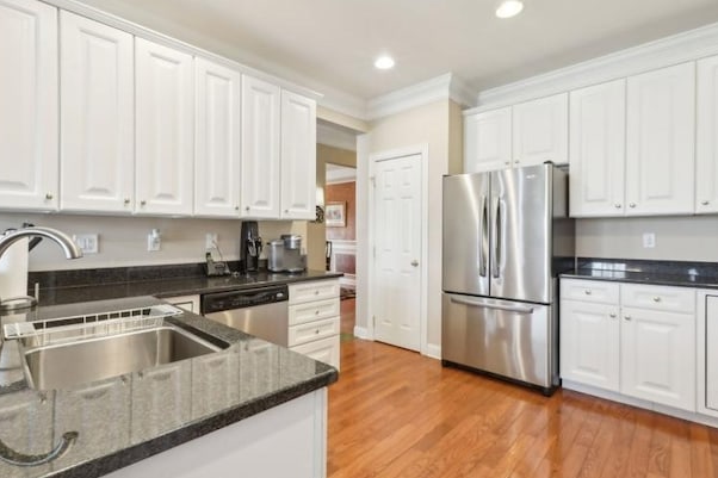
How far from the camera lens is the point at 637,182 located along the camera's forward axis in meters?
2.86

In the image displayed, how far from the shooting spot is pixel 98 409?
2.22ft

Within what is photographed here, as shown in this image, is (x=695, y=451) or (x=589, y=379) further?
(x=589, y=379)

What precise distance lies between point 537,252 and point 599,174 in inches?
32.2

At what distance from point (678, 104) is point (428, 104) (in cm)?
193

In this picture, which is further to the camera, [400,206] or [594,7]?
[400,206]

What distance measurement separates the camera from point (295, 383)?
0.83m

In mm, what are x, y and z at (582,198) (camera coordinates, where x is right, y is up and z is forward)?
(1820, 328, 3092)

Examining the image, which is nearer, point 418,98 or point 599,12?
point 599,12

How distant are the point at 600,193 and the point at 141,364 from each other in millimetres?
3278

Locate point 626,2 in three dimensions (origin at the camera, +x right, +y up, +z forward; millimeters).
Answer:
(1706, 1504, 2444)

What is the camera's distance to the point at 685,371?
8.14ft

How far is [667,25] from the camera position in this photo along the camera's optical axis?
8.82ft

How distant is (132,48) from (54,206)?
1.02 metres

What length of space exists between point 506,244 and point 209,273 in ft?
7.67

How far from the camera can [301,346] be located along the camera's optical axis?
2.73 meters

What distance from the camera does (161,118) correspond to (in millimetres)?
2314

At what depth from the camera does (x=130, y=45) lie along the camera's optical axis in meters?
2.18

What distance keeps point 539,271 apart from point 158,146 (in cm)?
282

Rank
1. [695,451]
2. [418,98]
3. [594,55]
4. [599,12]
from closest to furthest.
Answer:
[695,451] < [599,12] < [594,55] < [418,98]

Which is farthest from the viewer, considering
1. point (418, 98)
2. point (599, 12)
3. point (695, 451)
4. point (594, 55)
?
point (418, 98)

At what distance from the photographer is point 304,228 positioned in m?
3.75

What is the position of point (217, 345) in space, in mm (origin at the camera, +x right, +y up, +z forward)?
(-434, -326, 1138)
